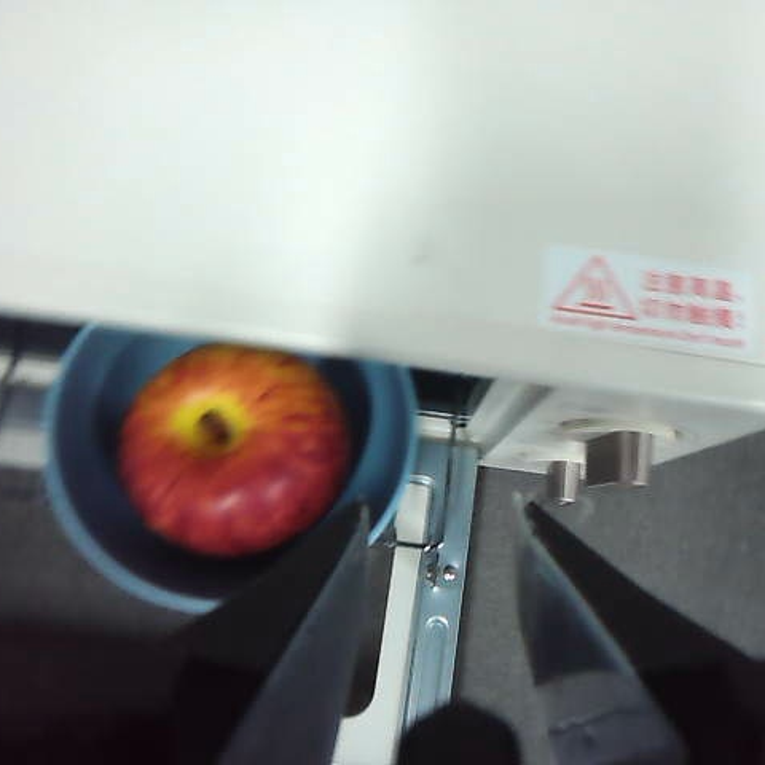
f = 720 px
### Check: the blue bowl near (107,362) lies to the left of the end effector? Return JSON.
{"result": true}

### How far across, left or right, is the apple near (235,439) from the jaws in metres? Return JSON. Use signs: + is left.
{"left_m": 0.066}

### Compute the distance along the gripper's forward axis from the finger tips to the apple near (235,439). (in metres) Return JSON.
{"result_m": 0.087}

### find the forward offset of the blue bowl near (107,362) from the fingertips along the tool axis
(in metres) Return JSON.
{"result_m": 0.109}

